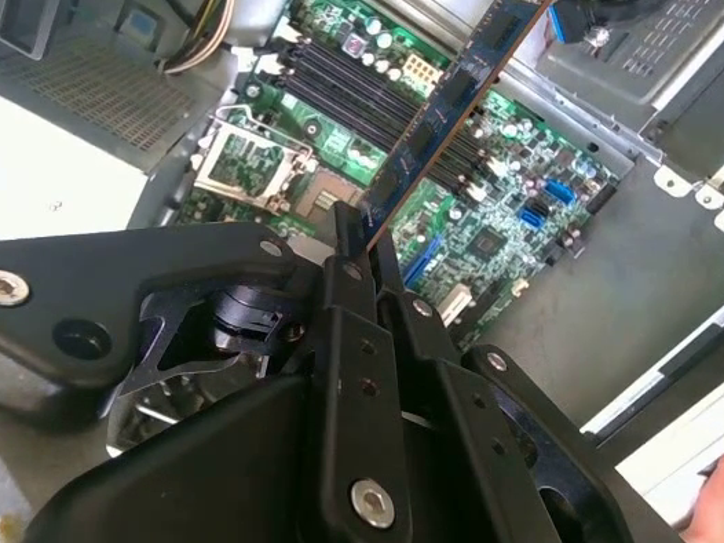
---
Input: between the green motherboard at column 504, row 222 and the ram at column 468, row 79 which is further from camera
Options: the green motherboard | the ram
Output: the green motherboard
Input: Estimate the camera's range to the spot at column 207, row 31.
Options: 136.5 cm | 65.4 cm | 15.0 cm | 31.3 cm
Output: 31.3 cm
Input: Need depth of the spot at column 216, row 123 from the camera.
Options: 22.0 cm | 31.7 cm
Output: 31.7 cm
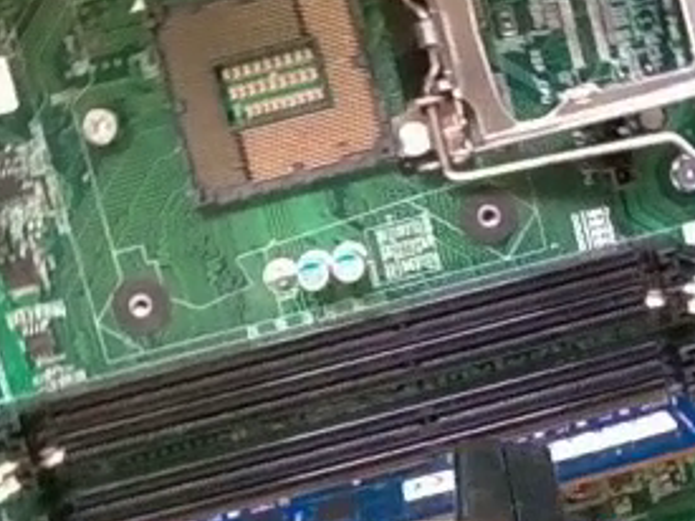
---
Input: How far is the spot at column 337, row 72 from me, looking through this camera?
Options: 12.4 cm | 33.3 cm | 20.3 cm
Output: 20.3 cm
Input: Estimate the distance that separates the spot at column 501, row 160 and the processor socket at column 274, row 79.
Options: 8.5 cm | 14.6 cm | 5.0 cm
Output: 5.0 cm
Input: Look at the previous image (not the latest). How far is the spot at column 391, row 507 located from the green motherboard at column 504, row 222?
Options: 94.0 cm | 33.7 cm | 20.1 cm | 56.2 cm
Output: 33.7 cm
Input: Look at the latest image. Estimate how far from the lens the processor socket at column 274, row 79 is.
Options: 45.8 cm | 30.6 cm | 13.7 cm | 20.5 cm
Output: 20.5 cm
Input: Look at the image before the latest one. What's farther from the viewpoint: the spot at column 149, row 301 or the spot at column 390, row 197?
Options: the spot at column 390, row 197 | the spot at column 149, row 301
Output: the spot at column 390, row 197
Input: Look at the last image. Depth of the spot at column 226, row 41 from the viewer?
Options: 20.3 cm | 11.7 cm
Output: 20.3 cm
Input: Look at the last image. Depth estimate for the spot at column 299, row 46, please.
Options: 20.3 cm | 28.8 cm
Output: 20.3 cm
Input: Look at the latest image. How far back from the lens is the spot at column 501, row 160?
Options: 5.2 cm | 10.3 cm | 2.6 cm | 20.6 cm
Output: 20.6 cm
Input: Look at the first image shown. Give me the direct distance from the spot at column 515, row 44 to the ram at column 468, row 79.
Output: 1.4 cm.
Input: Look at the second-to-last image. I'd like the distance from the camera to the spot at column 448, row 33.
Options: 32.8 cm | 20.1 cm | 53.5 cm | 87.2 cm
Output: 32.8 cm
